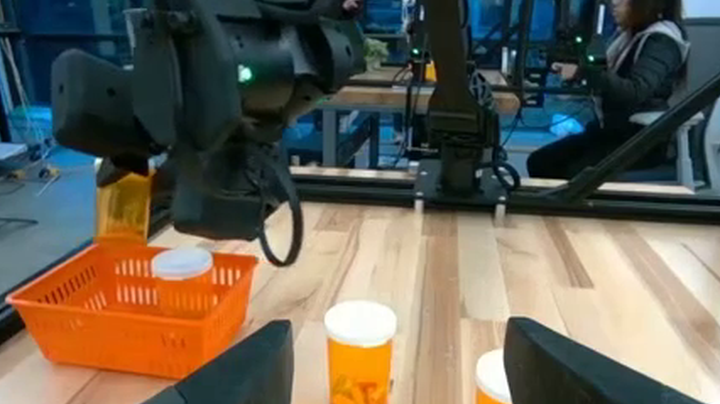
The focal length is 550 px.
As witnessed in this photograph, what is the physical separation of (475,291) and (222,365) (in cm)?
45.9

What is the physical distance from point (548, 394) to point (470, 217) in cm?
63.9

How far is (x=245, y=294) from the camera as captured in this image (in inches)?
16.80

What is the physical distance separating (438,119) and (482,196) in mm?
118

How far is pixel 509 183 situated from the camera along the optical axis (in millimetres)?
754

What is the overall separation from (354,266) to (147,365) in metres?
0.25

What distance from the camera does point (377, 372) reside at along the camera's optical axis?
331 millimetres

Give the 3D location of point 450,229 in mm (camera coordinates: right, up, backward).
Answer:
(110, -34, -671)

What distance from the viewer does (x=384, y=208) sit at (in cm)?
73.5

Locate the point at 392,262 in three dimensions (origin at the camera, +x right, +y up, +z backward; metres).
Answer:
(0.035, -0.065, -0.577)

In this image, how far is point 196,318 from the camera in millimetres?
428

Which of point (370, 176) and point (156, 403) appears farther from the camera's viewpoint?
point (370, 176)

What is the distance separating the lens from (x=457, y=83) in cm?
65.0

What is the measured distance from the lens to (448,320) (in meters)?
0.47

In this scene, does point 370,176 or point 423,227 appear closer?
point 423,227

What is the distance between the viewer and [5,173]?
3600 mm
